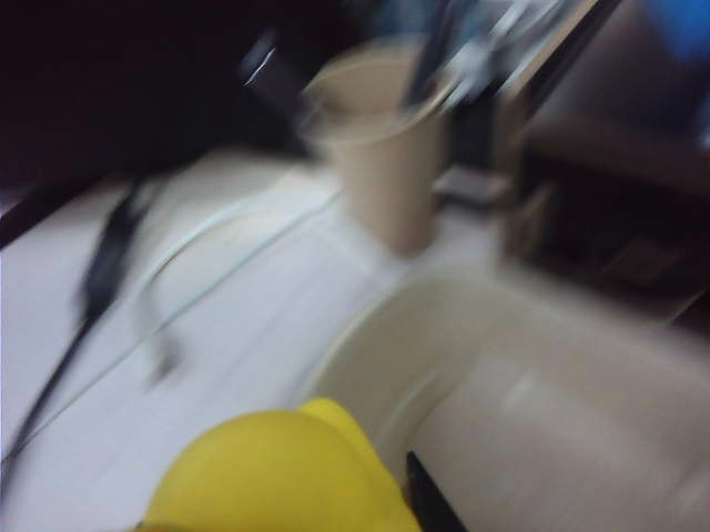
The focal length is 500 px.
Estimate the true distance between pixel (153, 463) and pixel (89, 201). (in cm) approx 25 cm
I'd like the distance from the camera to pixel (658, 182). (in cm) About 15 cm.
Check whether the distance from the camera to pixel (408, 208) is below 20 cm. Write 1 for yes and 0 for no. 0
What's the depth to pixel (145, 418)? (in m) Pixel (145, 418) sits about 0.25 m away.
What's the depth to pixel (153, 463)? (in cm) Around 24 cm.
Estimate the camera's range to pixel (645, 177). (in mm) Close to 149 mm.
